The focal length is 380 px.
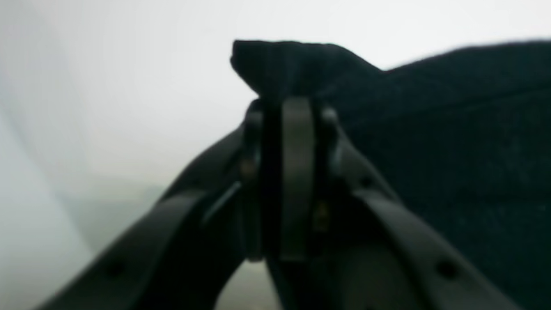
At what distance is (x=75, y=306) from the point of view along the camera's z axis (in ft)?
0.184

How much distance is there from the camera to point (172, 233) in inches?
2.80

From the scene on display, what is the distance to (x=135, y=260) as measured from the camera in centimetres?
6.5

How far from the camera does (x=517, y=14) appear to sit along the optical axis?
233 mm

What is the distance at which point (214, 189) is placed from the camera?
87mm

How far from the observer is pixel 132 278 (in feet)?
0.202

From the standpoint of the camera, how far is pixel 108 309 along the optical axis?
5.6 cm
